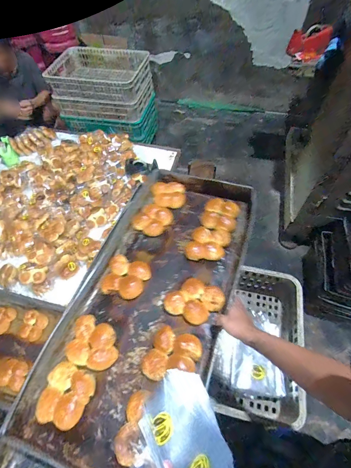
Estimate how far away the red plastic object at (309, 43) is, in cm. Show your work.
Endpoints: (288, 43), (329, 43)
Physical size ≈ 20.1 cm
Size in the image = 329 − 288 = 41 px
Focal length ≈ 260 px
Distance from the camera = focal length × physical size ÷ size in the image = 260 × 20.1 ÷ 41 = 127.5 cm
